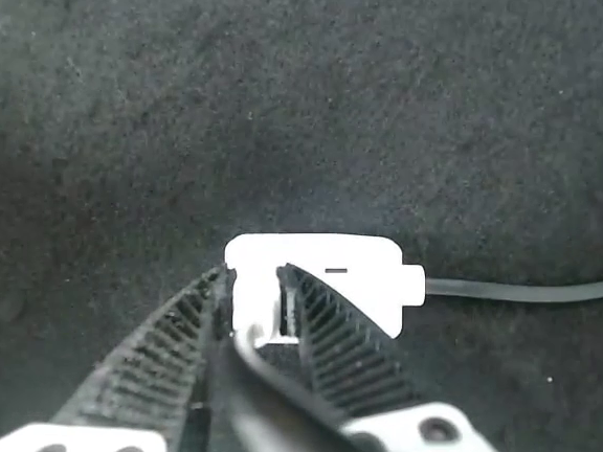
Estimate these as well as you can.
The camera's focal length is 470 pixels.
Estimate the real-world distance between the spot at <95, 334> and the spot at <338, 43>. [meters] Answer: Around 0.117 meters.
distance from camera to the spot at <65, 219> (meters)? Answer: It's about 0.148 meters away.
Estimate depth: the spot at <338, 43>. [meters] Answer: Approximately 0.138 meters.
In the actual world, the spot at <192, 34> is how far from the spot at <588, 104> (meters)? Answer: Just about 0.116 meters.
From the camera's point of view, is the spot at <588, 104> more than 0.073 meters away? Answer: Yes.
